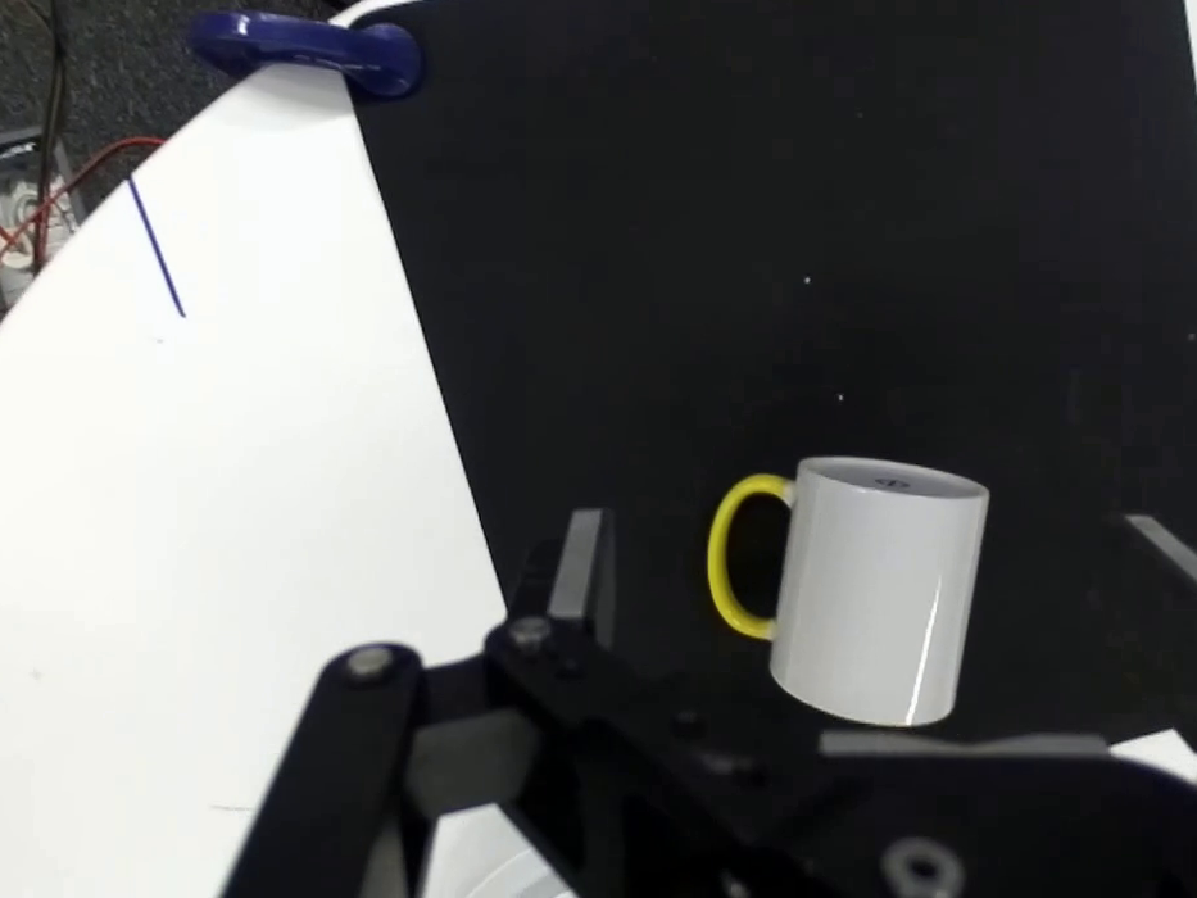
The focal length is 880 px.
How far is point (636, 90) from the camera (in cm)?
38.9
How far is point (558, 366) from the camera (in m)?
0.407
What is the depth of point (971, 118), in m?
0.397
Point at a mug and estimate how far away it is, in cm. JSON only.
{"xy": [878, 592], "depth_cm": 34.9}
